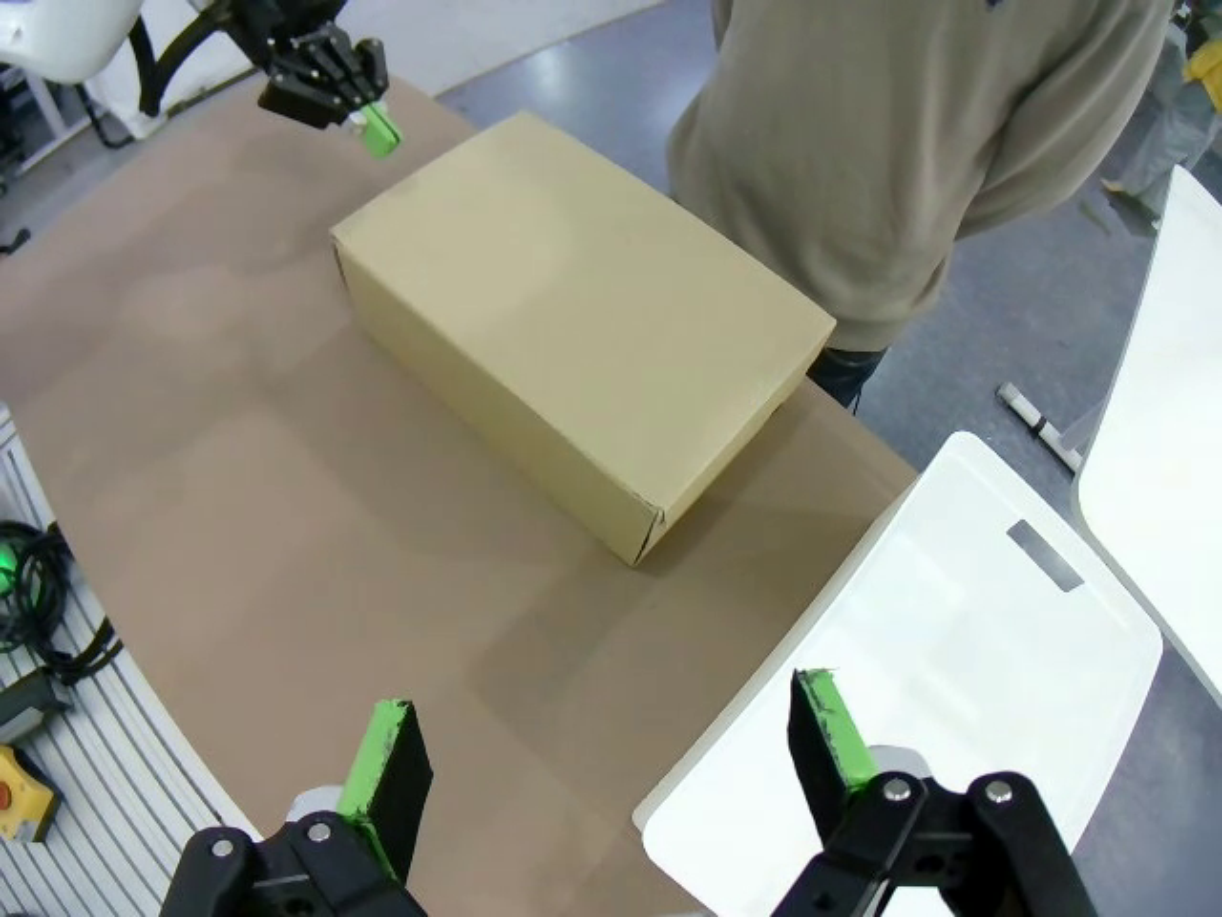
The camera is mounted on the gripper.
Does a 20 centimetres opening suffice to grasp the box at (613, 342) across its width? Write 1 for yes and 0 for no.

0

